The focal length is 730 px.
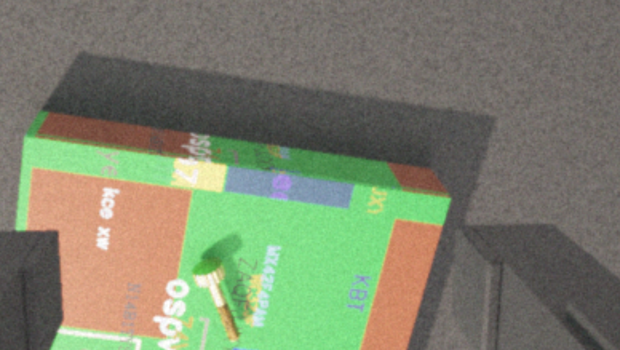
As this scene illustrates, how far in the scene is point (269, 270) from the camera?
0.344 metres

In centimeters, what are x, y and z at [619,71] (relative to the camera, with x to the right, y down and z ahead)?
(14.5, -5.0, 36.1)

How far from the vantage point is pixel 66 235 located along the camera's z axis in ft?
1.058

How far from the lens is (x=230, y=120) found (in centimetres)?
34.4

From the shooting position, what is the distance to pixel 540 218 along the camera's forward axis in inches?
15.30

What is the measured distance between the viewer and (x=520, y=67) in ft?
1.160

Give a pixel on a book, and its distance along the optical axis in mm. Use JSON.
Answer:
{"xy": [275, 240], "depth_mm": 338}

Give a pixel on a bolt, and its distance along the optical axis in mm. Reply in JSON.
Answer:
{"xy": [213, 278], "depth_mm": 325}

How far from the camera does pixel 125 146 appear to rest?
12.31 inches

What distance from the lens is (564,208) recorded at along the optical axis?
1.273ft

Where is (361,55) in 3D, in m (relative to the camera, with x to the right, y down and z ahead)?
(0.024, -0.056, 0.340)

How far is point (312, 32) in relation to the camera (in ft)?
1.089
